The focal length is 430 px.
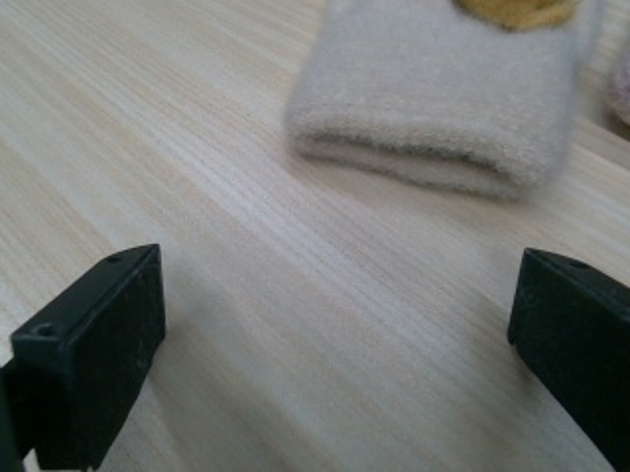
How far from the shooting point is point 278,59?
14.8 centimetres

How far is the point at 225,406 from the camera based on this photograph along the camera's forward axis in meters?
0.093

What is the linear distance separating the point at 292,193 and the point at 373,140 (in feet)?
0.087

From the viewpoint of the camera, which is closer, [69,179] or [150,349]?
[150,349]

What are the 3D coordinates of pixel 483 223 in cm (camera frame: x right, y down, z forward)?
(4.6, -0.3, 12.0)

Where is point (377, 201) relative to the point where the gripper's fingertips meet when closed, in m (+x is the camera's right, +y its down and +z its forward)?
(0.014, -0.016, 0.009)

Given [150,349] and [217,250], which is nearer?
[150,349]

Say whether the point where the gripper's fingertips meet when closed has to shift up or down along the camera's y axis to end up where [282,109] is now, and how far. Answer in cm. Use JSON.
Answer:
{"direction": "up", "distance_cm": 4.7}

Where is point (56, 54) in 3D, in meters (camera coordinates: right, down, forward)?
(-0.091, -0.064, 0.146)

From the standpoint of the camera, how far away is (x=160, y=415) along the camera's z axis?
0.091m

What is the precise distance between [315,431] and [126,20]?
0.155m

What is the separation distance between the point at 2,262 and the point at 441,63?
13.0 centimetres

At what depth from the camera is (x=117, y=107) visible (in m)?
0.135

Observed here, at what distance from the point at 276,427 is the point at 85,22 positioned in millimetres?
157

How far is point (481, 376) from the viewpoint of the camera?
99mm

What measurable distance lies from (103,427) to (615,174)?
0.477 feet

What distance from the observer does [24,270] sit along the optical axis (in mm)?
106

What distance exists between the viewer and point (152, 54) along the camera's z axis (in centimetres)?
14.7

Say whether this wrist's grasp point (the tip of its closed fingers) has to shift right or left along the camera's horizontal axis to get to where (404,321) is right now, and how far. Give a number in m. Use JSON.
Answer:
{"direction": "right", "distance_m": 0.018}

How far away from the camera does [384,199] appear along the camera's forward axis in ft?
0.400

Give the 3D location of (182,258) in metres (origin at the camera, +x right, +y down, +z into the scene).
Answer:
(-0.035, 0.006, 0.110)

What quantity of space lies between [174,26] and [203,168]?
0.223 ft

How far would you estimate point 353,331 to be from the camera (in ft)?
0.337

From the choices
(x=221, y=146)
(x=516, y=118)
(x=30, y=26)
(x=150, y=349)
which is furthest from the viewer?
(x=30, y=26)

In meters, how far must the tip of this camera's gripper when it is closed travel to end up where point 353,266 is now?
0.007

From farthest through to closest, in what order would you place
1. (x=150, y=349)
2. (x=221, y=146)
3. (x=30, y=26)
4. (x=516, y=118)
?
(x=30, y=26)
(x=221, y=146)
(x=516, y=118)
(x=150, y=349)

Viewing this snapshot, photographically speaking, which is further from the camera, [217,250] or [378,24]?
[378,24]
